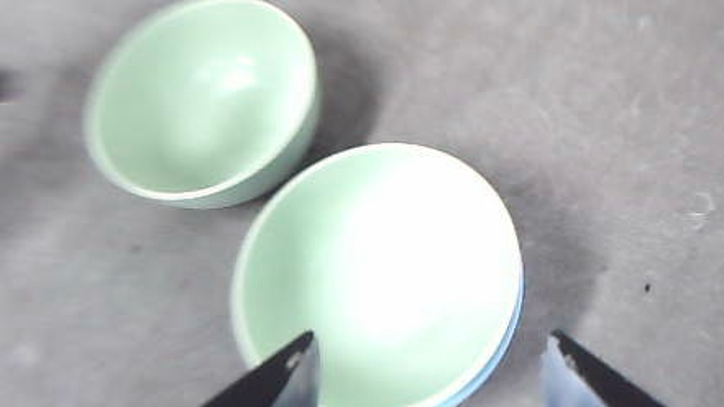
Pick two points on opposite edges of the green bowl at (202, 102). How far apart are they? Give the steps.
Actual size: about 13.8 cm
Opposite edges: (87, 100), (319, 100)
Size in the image = 319 - 87 = 232 px
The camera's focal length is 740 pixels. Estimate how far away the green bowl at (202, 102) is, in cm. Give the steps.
Distance from the camera = focal length * actual size / size in the image = 740 * 13.8 / 232 = 44.0 cm
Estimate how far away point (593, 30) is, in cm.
45.4
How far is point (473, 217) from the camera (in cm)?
37.4
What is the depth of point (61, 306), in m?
0.447
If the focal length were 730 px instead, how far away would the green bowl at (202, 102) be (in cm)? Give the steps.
Distance from the camera = focal length * actual size / size in the image = 730 * 13.8 / 232 = 43.4 cm
